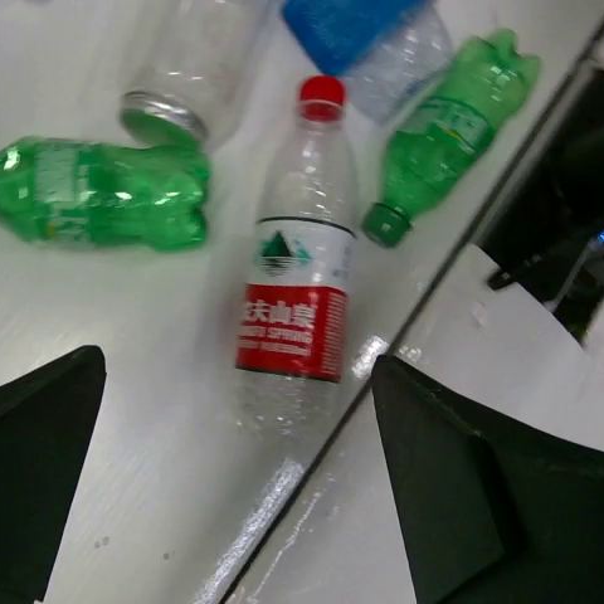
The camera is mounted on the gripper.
Query: If this photo were flipped vertically, top to bottom, would the green bottle located at 72,191 be on the right or left side of the red-cap bottle located at 297,282?
Result: left
Query: Moving the green bottle located at 72,191 only sideways to close the gap with the red-cap bottle located at 297,282, does it go right or left?
Result: right
Query: Viewing this photo on a small screen that starts at the top and scrolls down, which of the green bottle located at 72,191 or the red-cap bottle located at 297,282 comes into view first?
Result: the green bottle
